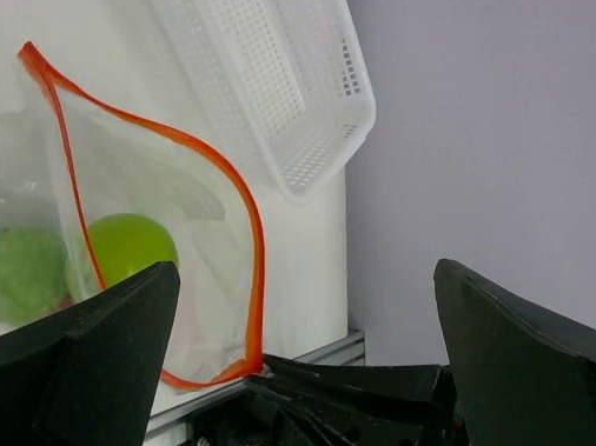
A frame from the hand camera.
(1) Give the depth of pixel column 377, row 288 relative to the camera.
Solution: about 82.7 centimeters
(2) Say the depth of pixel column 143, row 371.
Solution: about 11.9 centimeters
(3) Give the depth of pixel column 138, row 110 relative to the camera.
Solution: about 48.2 centimeters
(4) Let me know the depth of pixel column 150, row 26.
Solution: about 49.2 centimeters
